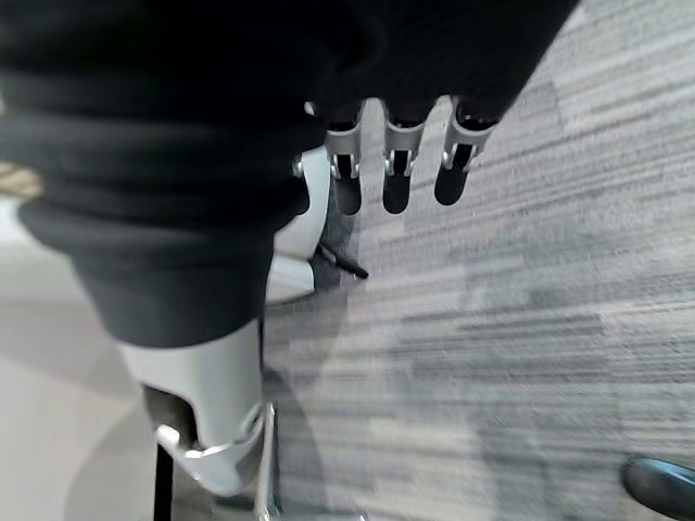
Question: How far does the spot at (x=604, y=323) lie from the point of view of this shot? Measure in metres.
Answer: 0.498

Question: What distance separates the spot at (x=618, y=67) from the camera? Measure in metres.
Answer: 0.544

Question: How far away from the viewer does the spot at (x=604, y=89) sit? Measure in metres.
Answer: 0.551

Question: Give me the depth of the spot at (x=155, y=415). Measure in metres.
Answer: 0.083

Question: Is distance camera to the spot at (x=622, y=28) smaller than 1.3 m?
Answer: Yes.

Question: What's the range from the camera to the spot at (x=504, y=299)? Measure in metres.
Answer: 0.580

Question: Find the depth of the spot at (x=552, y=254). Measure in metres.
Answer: 0.552

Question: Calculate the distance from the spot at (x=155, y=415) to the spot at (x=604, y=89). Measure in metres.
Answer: 0.756

